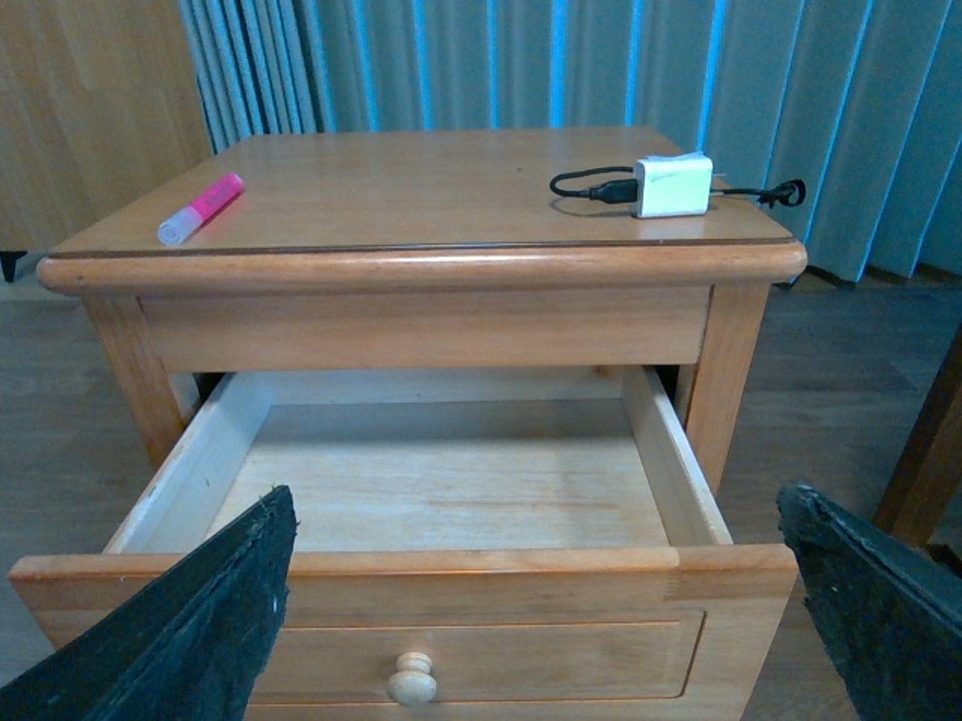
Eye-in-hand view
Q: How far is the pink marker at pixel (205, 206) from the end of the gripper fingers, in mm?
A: 410mm
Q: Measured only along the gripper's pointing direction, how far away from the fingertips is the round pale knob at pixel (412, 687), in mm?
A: 98mm
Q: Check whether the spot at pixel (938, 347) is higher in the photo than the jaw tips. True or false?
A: True
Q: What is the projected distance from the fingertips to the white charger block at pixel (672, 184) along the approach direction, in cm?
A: 33.7cm
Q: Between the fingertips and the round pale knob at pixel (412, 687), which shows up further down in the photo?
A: The round pale knob at pixel (412, 687)
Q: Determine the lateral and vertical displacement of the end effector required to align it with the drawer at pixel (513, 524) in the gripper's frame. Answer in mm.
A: Right 14mm / down 252mm
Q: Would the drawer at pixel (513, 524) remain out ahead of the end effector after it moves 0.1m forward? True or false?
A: True
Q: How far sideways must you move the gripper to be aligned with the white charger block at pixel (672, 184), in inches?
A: Right 4.7in
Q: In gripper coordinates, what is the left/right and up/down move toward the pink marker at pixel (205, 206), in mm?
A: Left 208mm / down 44mm
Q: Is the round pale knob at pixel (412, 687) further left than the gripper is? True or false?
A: True
